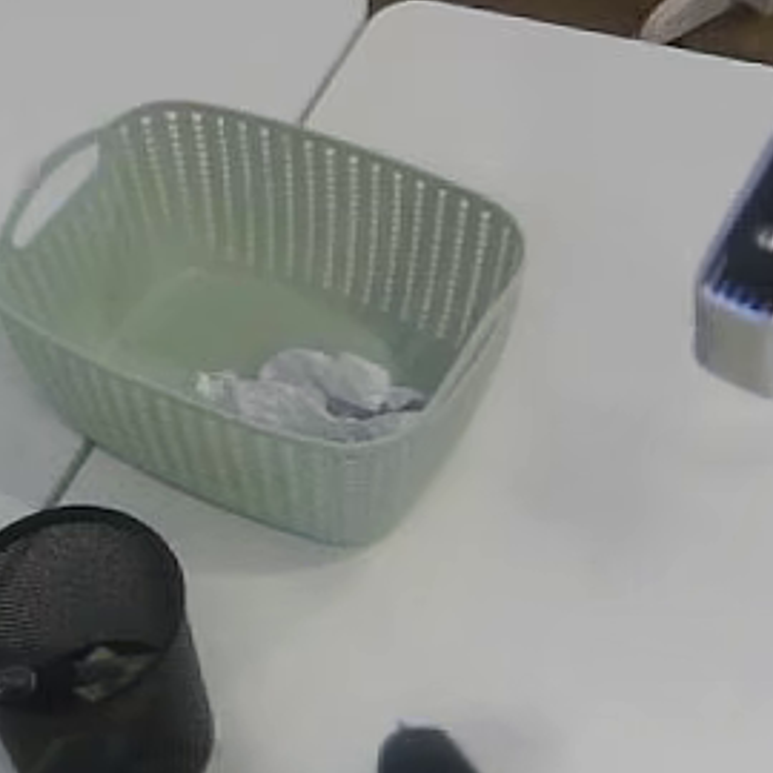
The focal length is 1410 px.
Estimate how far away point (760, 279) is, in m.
0.319
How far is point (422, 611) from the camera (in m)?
0.585
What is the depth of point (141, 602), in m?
0.526
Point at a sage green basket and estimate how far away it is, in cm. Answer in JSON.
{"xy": [219, 239], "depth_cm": 69.5}
